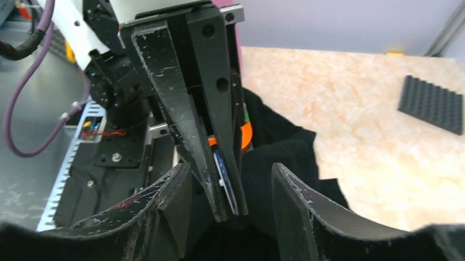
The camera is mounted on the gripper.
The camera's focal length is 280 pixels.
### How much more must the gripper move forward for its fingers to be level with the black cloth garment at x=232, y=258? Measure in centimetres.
Around 2.8 cm forward.

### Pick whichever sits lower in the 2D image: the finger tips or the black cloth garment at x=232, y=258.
The black cloth garment at x=232, y=258 is lower in the 2D image.

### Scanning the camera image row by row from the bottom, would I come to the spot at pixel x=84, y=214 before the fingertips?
Yes.

